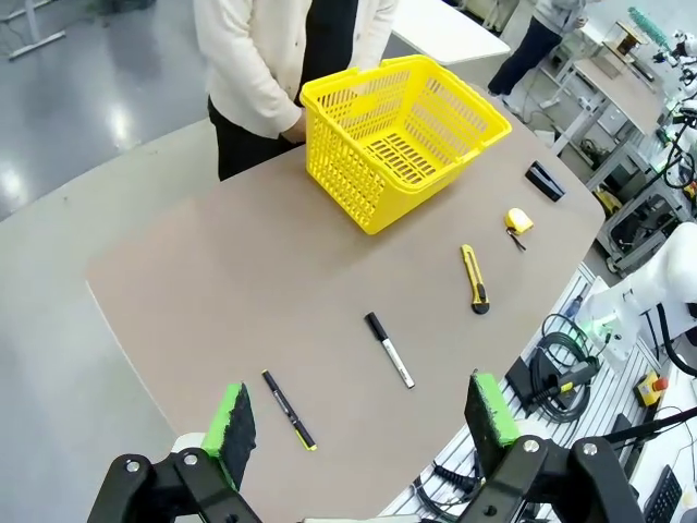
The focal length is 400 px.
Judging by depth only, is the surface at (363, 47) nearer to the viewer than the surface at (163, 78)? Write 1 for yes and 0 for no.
1
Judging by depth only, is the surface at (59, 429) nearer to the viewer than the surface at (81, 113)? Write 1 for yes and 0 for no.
1
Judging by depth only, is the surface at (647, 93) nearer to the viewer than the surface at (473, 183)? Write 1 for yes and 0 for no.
0
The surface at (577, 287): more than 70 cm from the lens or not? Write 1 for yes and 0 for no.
1
